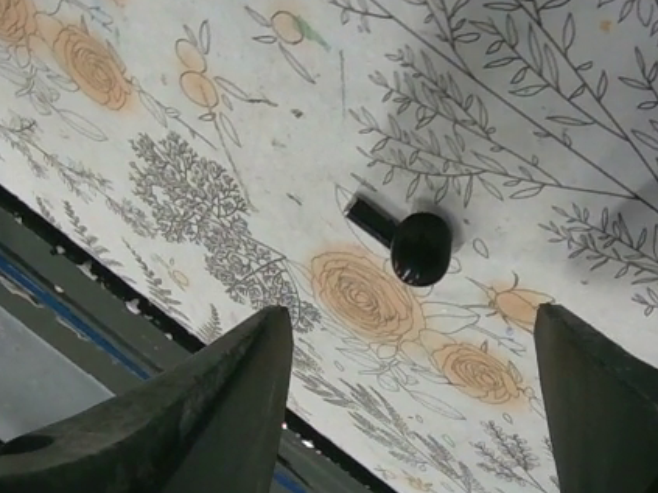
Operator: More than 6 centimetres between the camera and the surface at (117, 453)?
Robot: yes
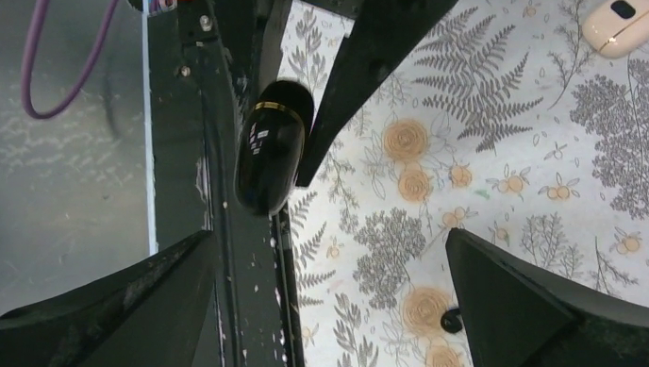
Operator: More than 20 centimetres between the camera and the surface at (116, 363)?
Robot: no
